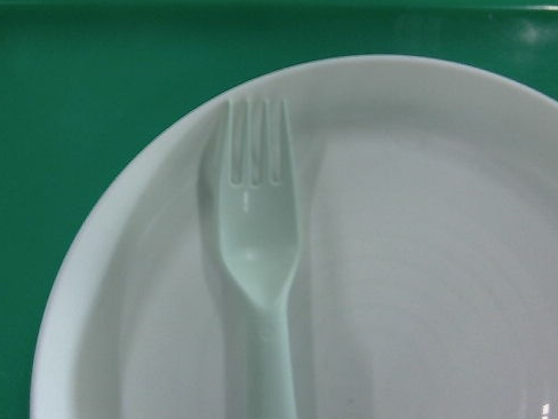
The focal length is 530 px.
The range from the camera to the point at (356, 34) is 6.4 inches.
The picture puts the point at (232, 214) at a depth of 5.8 inches.
The point at (266, 41) sits 6.4 inches from the camera.
Looking through the camera, the point at (412, 255) is about 6.0 inches away.
From the lens, the point at (120, 192) is about 5.6 inches away.
Looking through the camera, the point at (384, 163) is about 6.0 inches away.
The point at (230, 174) is at a depth of 5.8 inches.
